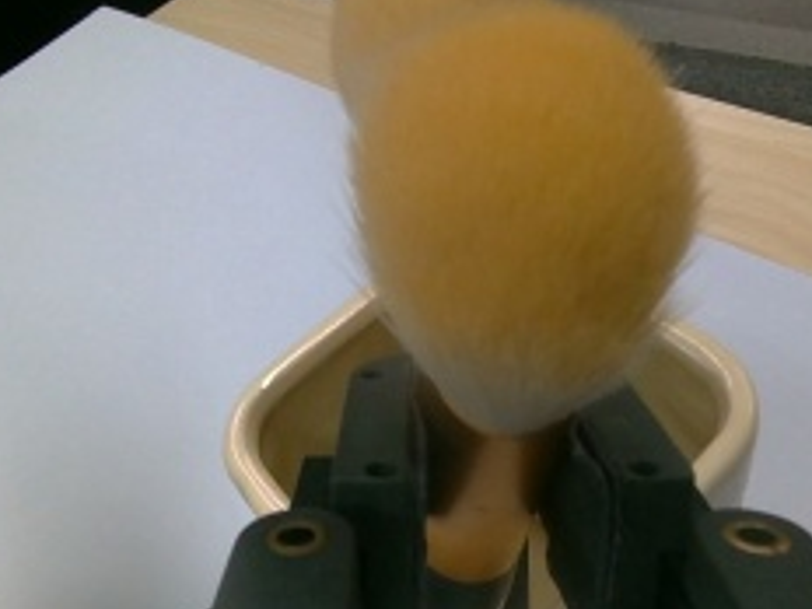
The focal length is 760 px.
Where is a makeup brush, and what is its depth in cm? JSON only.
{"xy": [523, 180], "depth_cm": 6.1}
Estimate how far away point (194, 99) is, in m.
0.446
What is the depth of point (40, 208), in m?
0.415
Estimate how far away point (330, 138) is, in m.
0.393
